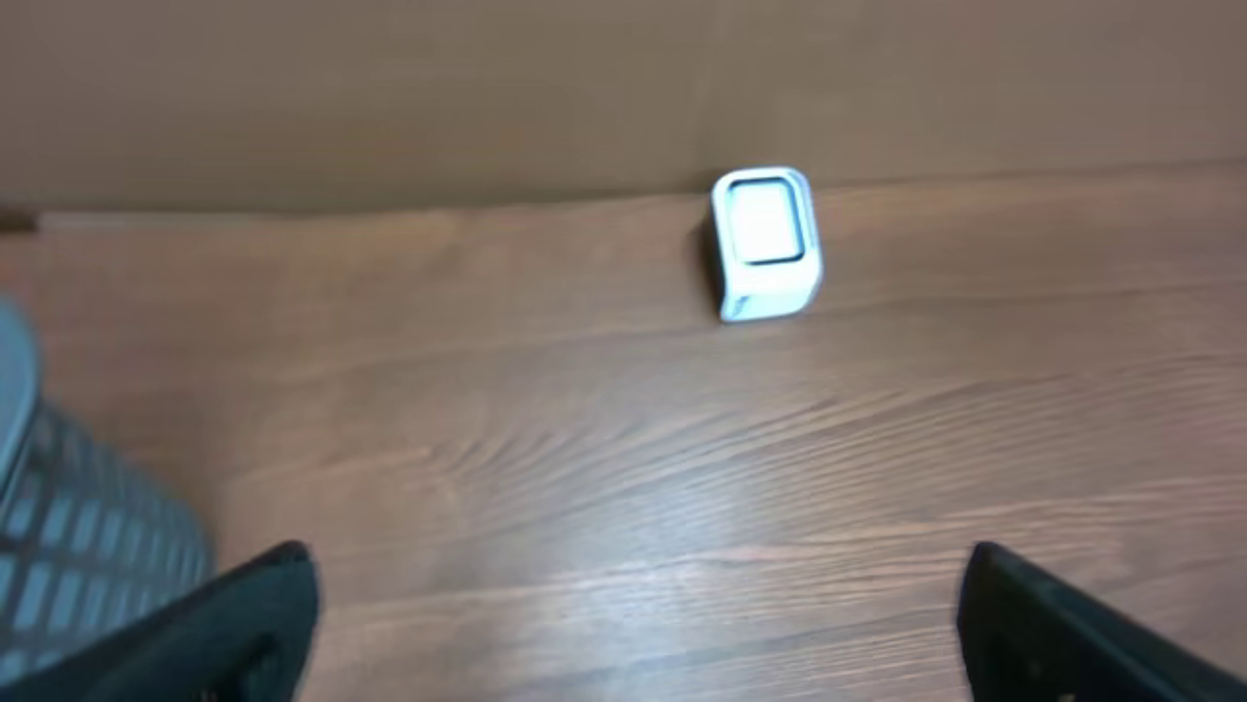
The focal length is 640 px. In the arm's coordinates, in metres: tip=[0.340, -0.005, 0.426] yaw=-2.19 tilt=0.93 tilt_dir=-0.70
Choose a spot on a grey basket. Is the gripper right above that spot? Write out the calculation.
Grey basket: at (106, 552)
Going straight down, the gripper lands at: (556, 654)
Error right in the image ~ -0.241 m
Error up in the image ~ 0.040 m
Image right, in the arm's axes = (cos(yaw), sin(yaw)) = (cos(-2.19), sin(-2.19)) = (-0.580, -0.814)
Image up, in the arm's axes = (-sin(yaw), cos(yaw)) = (0.814, -0.580)
Move = error right * image right + error up * image up = -0.241 * (-0.580, -0.814) + 0.040 * (0.814, -0.580) = (0.172, 0.173) m
Goal = tip + move = (0.340, -0.005) + (0.172, 0.173) = (0.512, 0.168) m
Distance to move = sqrt(0.172**2 + 0.173**2) = 0.244 m
Lined up (within 0.02 m)? 0.244 >= 0.02, so no
